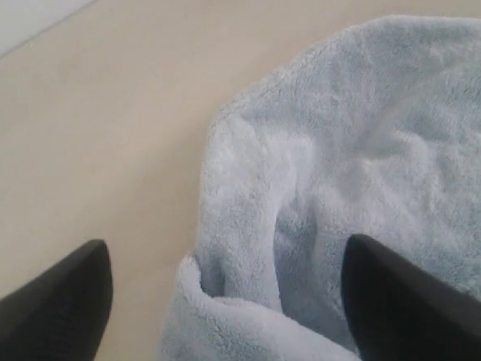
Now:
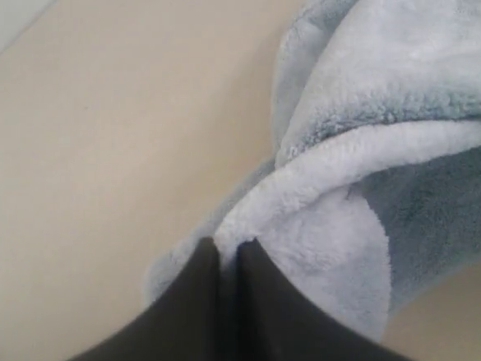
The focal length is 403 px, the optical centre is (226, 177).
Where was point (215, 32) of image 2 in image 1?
[131, 127]
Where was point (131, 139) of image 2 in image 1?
[29, 225]
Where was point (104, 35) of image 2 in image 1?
[15, 115]
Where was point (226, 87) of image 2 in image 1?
[137, 180]
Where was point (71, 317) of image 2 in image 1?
out of view
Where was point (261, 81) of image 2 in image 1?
[172, 178]
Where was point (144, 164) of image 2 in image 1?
[39, 253]
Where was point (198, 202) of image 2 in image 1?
hidden
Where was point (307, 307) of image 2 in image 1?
on the gripper
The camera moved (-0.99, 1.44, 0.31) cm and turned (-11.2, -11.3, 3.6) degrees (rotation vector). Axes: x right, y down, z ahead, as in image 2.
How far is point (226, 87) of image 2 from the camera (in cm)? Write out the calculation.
Match in image 1: (137, 180)
Lens distortion: small
With the camera's turn undone = (137, 180) rotated by (11.2, 11.3, -3.6) degrees = (215, 104)
Parallax in y = 104 - 87 = 17 px
Pixels from centre = 104 - 177 = -73 px
Depth = (focal length × move down - pixels from centre × move ahead) / parallax = (403 × 1.44 - (-73) × 0.31) / 17 = (580.32 - (-22.63)) / 17 = 602.95 / 17 = 35.5 cm
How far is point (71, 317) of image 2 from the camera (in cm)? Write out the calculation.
Match in image 1: out of view, so can't triangulate
Estimated depth ≈ 44.1 cm
